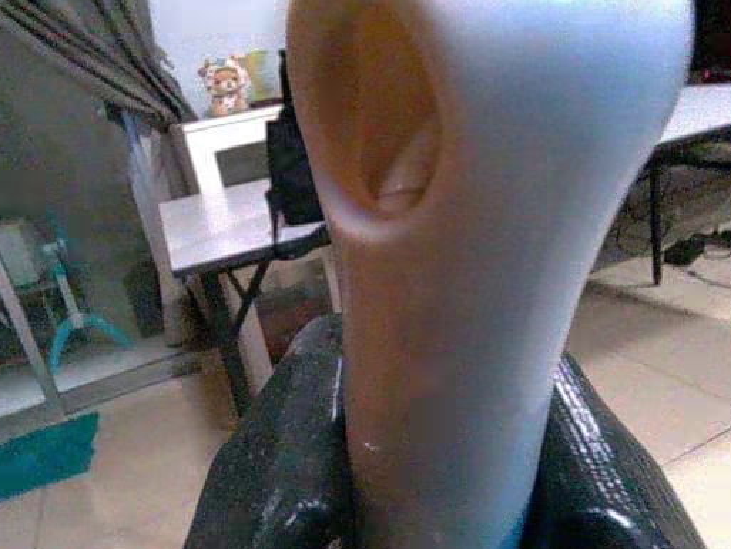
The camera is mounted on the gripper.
Q1. Estimate the distance from the camera to the spot at pixel 496,516. I need it in mm.
A1. 59 mm

Q2. What's the distance from my viewpoint to the spot at pixel 436,531, in mm?
A2. 59 mm

Q3. How far from the spot at pixel 376,519 is the spot at pixel 496,516, in mm?
A3. 12 mm

Q4. Between the spot at pixel 549,461 and the spot at pixel 556,424, how far is it, in mm?
A4. 4 mm

Q5. What is the depth value of the spot at pixel 549,461, in mm?
A5. 62 mm

Q6. how far is the spot at pixel 364,524 from the spot at pixel 486,539 in real life
I need it in mm.
A6. 13 mm

Q7. So how far away from us is the spot at pixel 376,519 in this picture, in mm?
A7. 61 mm

